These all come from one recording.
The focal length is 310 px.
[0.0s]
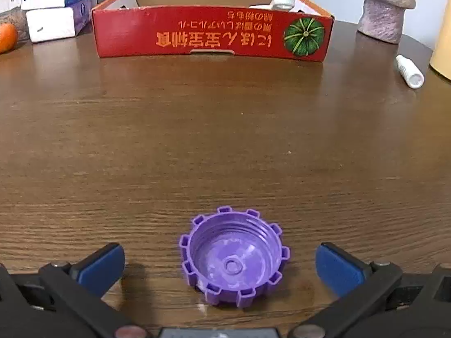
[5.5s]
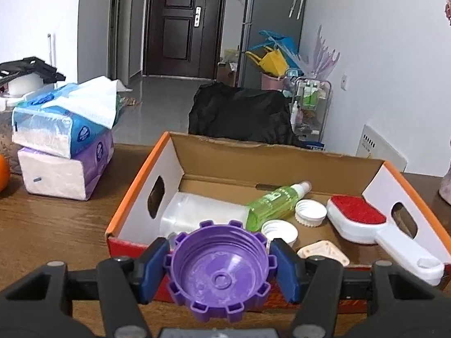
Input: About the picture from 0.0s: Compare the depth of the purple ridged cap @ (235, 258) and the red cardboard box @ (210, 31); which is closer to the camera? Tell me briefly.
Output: The purple ridged cap.
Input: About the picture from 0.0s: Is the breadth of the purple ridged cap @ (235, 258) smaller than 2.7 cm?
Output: no
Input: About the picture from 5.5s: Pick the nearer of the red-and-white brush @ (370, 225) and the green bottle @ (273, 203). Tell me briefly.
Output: The red-and-white brush is nearer.
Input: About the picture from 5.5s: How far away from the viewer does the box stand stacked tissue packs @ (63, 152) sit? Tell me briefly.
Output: About 33.5 cm from the camera.
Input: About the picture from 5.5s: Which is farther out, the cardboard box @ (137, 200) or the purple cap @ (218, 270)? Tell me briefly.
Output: the cardboard box
